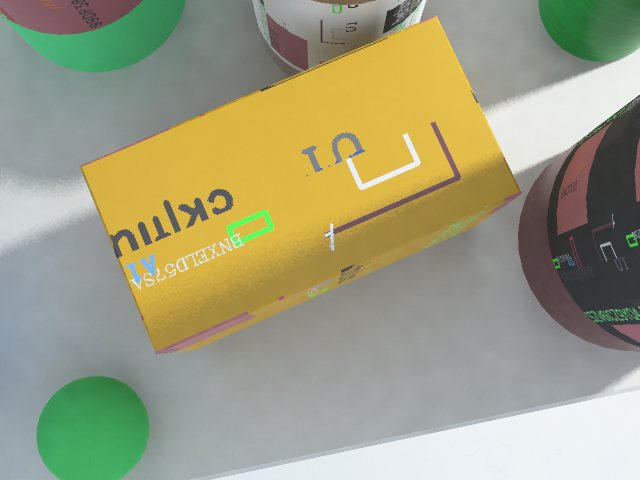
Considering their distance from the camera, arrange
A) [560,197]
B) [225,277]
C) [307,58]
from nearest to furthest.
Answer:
[225,277]
[560,197]
[307,58]

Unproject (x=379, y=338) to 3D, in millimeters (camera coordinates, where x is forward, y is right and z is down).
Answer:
(303, 24, 39)

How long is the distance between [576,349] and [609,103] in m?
0.10

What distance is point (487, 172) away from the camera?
0.773 feet

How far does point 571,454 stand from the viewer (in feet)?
3.54

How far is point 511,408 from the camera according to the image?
29.9 cm

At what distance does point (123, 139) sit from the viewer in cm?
31.3

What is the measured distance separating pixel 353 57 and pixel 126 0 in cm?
8.9

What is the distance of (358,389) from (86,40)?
17.0 cm

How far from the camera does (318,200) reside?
0.23 meters

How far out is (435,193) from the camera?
0.23m

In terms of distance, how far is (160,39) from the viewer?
31.3 centimetres

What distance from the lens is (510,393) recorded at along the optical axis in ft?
0.98

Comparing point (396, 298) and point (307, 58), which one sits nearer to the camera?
point (307, 58)

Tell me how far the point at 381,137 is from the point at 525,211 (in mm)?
92

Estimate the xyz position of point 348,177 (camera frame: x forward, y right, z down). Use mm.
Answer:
(235, 9, -19)

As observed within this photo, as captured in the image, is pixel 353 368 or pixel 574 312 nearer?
pixel 574 312
